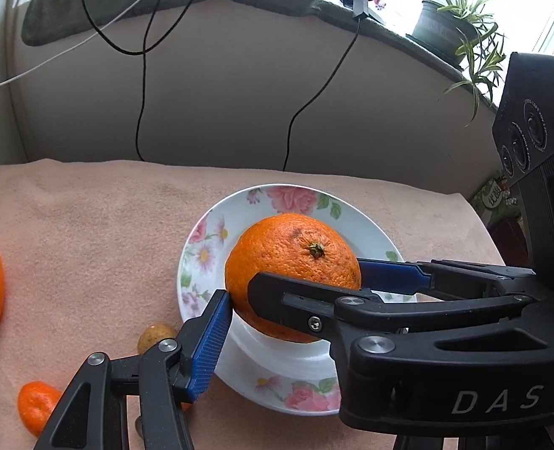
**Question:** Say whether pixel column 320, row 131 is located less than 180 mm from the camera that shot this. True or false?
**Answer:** False

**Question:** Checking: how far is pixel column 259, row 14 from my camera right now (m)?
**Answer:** The camera is 0.244 m from pixel column 259, row 14.

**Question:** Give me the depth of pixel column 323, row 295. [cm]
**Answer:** Roughly 8.2 cm.

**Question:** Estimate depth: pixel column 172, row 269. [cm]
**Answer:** Close to 17.9 cm.

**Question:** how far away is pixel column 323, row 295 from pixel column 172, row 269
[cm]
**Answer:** The distance is about 13.5 cm.

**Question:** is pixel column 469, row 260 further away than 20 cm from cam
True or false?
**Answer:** True

